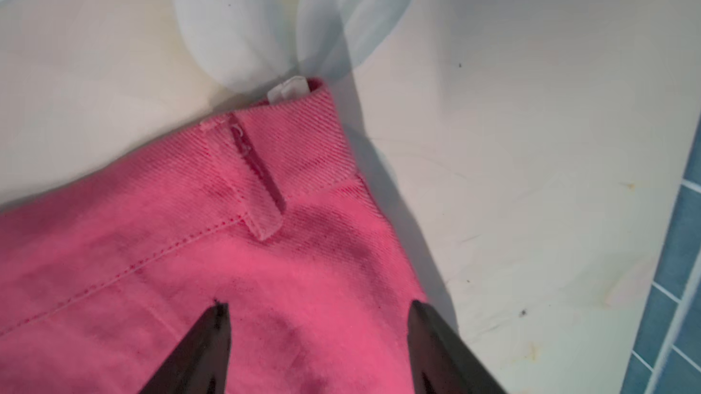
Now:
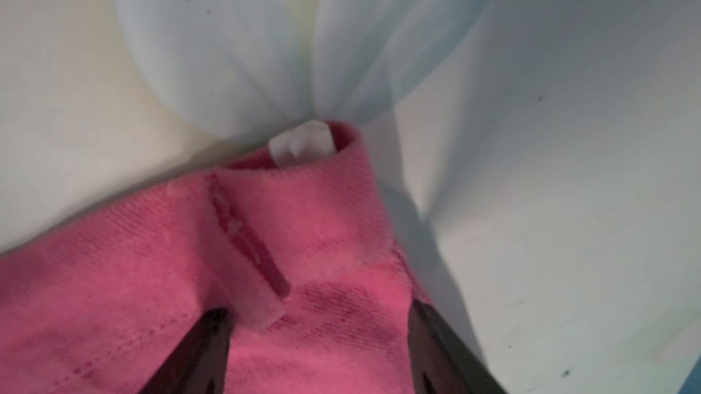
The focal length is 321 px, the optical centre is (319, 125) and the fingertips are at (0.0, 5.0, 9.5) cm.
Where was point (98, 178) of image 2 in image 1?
[154, 120]
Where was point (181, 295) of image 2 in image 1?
[207, 209]
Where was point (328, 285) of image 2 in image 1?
[312, 208]
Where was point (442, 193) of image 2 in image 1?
[395, 139]
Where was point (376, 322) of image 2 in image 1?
[350, 241]
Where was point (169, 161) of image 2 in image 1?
[201, 111]
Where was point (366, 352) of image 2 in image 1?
[344, 263]
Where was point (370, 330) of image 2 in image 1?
[346, 246]
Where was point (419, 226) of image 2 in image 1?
[380, 166]
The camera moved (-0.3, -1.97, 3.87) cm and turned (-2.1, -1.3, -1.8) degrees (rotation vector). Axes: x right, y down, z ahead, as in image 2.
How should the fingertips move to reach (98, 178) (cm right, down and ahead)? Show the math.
Match in image 1: (154, 120)
Lens distortion: small
With the camera's turn undone = (154, 120) rotated by (2.1, 1.3, 1.8) degrees = (163, 103)
Parallax in y = 103 − 178 = -75 px
Pixels from centre = 103 − 125 = -22 px
Depth = (focal length × move down − pixels from centre × move ahead) ÷ parallax = (321 × (-1.97) − (-22) × 3.87) ÷ (-75) = (-632.37 − (-85.14)) ÷ (-75) = -547.23 ÷ (-75) = 7.3 cm
Right of the camera = (x − centre x) × depth ÷ focal length = (98 − 319) × 7.3 ÷ 321 = -5.0 cm
Down from the camera = (y − centre y) × depth ÷ focal length = (178 − 125) × 7.3 ÷ 321 = 1.2 cm
Offset = (right, down, depth) − fingertips = (-5.0, 1.2, 7.3) − (0.0, 5.0, 9.5) = (-5.0, -3.8, -2.2) cm
Would closing now pinch that exact spot? no
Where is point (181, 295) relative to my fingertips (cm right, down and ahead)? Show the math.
Match in image 1: (207, 209)
Lens distortion: small
With the camera's turn undone = (207, 209) rotated by (2.1, 1.3, 1.8) degrees = (214, 193)
Parallax in y = 193 − 295 = -102 px
Pixels from centre = 193 − 125 = 68 px
Depth = (focal length × move down − pixels from centre × move ahead) ÷ parallax = (321 × (-1.97) − 68 × 3.87) ÷ (-102) = (-632.37 − 263.16) ÷ (-102) = -895.53 ÷ (-102) = 8.8 cm
Right of the camera ≈ -3.8 cm
Down from the camera ≈ 4.3 cm
Offset = (right, down, depth) − fingertips = (-3.8, 4.3, 8.8) − (0.0, 5.0, 9.5) = (-3.8, -0.7, -0.7) cm
Would closing now pinch that exact spot? maybe
